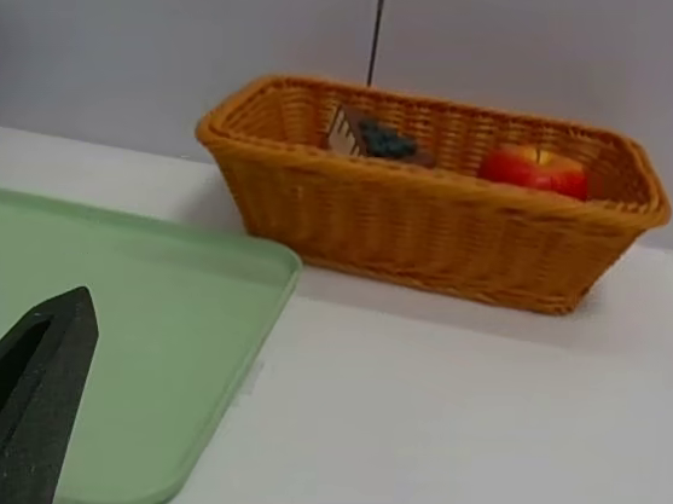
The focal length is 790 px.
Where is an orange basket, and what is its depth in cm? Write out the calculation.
Position in the image: (437, 220)
Edges: (206, 151), (643, 234)
Apparent size = √((643 − 206)² + (234 − 151)²) = 445 px
Actual size ≈ 26.0 cm
Depth = focal length × actual size ÷ apparent size = 790 × 26.0 ÷ 445 = 46.2 cm
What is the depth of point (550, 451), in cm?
38.7
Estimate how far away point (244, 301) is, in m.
0.474
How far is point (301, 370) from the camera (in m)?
0.423
